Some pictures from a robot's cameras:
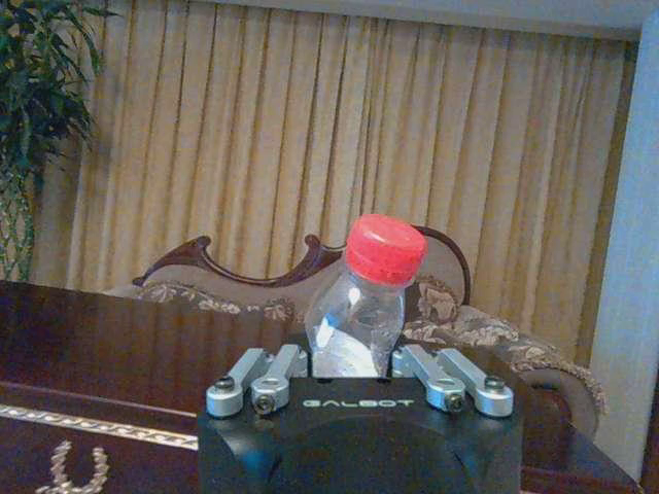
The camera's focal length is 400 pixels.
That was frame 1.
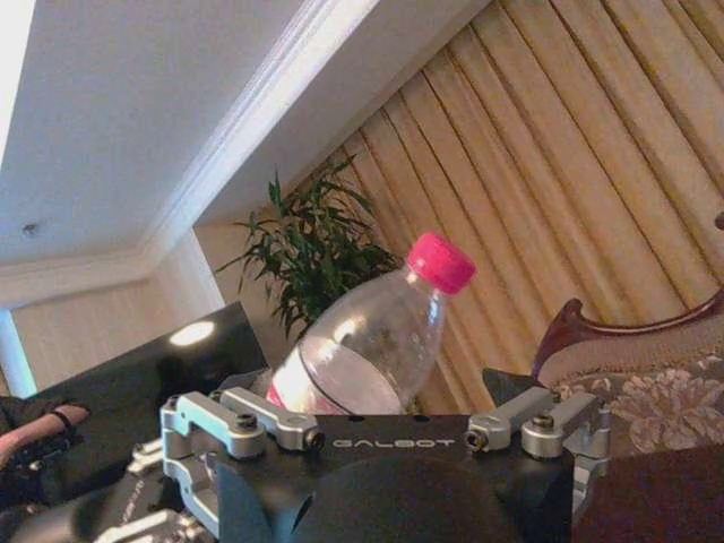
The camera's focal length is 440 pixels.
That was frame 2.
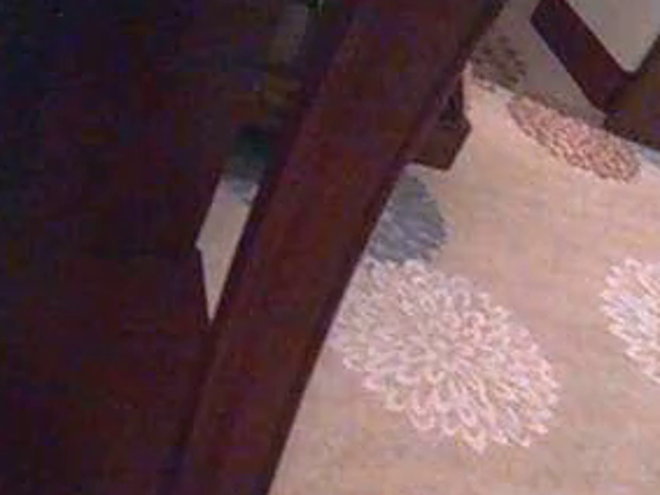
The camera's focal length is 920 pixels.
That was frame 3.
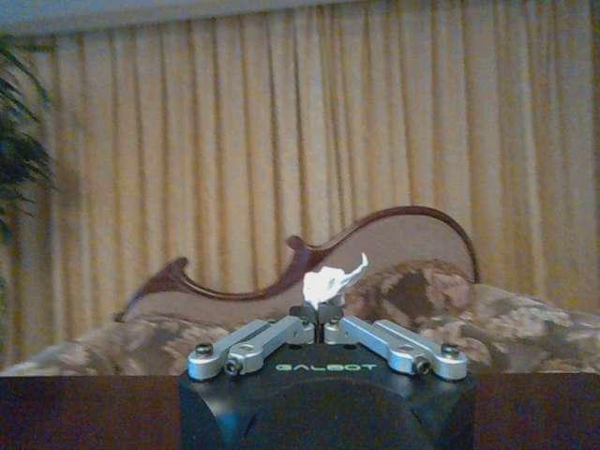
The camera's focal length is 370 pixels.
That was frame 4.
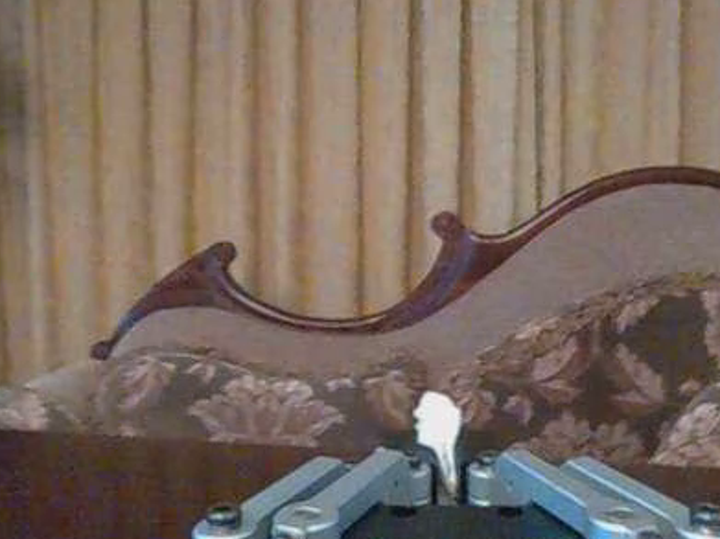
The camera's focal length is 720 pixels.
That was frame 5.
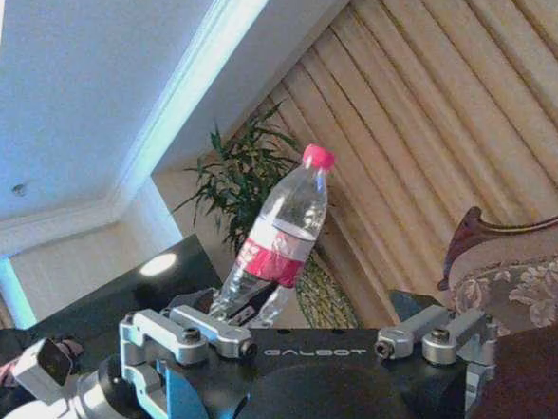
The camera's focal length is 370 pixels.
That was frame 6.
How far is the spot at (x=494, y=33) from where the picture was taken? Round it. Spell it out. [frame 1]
two hundred forty-nine centimetres
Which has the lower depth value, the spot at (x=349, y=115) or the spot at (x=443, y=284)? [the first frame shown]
the spot at (x=443, y=284)
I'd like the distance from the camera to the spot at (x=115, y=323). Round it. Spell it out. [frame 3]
eighty-three centimetres
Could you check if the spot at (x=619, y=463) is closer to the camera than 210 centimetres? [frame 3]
yep
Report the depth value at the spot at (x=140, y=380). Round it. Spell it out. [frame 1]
fifty-one centimetres
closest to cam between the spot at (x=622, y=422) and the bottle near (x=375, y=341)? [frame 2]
the bottle near (x=375, y=341)
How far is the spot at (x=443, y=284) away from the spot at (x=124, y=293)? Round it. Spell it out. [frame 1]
one hundred forty-six centimetres
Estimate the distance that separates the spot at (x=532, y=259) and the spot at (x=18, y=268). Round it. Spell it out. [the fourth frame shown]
three hundred twenty-two centimetres
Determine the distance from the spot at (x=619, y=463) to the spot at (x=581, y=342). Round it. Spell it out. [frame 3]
twenty-three centimetres
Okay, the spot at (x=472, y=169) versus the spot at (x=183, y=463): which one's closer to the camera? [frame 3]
the spot at (x=183, y=463)
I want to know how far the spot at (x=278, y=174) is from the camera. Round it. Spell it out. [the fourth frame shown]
two hundred twenty-three centimetres
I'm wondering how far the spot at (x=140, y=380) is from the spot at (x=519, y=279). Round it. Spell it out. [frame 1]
two hundred fifty-one centimetres
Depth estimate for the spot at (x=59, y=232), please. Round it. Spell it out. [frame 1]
two hundred sixty-seven centimetres
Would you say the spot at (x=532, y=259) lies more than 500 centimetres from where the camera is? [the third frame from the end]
nope
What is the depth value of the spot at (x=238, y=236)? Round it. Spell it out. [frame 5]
two hundred thirty-four centimetres
